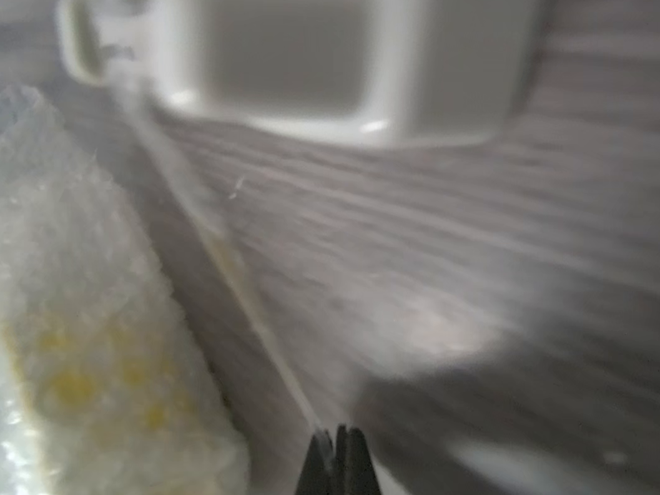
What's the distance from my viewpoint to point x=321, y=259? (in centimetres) ~9.7 centimetres
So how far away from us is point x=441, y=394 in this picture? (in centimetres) ~8.0 centimetres
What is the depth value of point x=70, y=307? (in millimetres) ~127 millimetres
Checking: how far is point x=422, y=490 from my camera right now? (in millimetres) ~92 millimetres
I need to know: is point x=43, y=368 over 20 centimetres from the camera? No
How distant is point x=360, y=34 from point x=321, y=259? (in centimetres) ~6.2 centimetres
